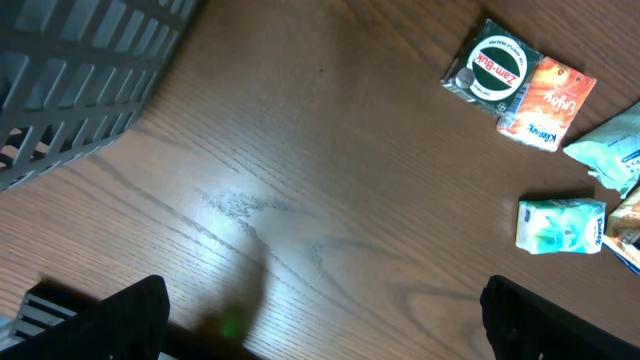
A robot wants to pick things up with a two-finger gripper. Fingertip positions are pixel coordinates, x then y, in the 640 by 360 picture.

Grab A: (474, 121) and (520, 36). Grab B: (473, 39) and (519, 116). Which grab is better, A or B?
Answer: A

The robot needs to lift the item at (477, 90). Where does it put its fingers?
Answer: [[483, 131], [534, 44]]

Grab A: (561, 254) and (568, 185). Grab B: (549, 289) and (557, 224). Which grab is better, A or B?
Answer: A

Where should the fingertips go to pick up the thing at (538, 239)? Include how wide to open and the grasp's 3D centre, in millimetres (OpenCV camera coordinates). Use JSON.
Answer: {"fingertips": [[543, 257], [557, 184]], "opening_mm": 82, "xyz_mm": [241, 44, 340]}

